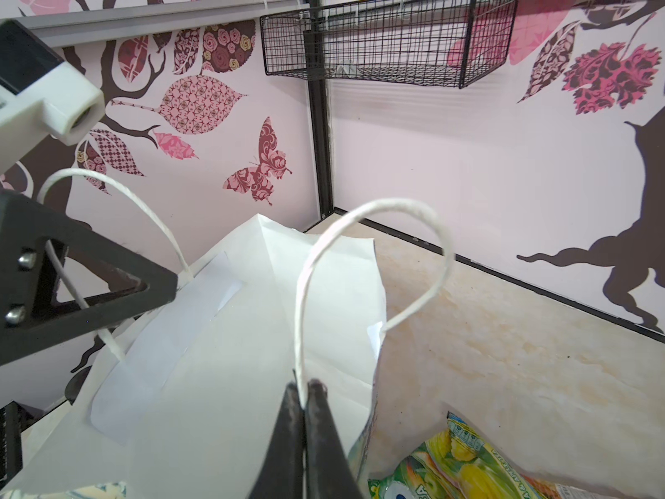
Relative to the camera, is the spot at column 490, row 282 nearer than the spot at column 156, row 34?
no
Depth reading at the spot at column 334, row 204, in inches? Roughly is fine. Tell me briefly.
Maybe 32 in.
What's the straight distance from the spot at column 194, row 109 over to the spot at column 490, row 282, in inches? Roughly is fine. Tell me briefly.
Looks like 24 in.
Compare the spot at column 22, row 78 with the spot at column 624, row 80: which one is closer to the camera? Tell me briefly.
The spot at column 22, row 78 is in front.
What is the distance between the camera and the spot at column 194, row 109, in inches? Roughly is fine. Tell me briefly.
18 in.
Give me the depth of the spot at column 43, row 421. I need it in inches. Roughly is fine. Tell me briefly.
15 in from the camera.
